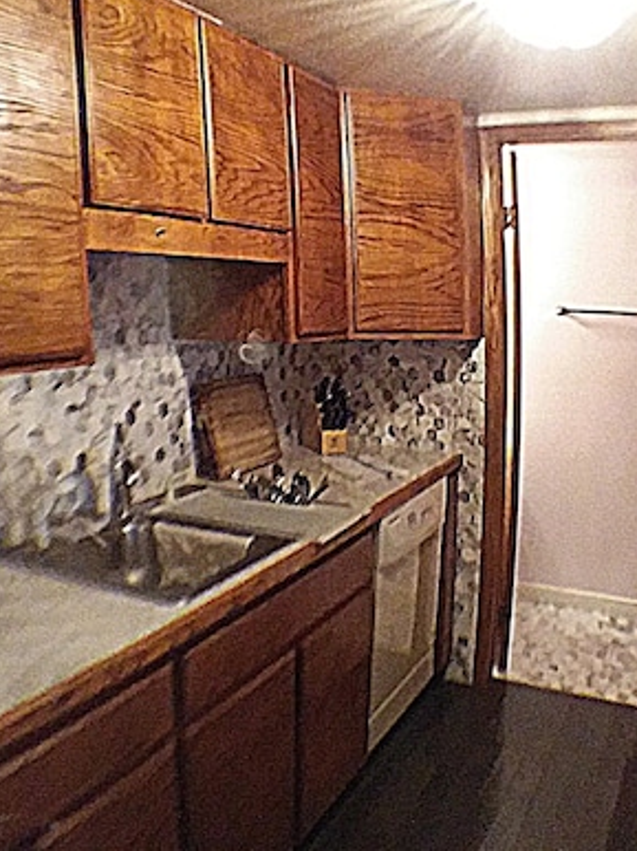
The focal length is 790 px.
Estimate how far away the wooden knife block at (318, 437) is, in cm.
284.0
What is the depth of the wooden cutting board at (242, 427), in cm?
255.7
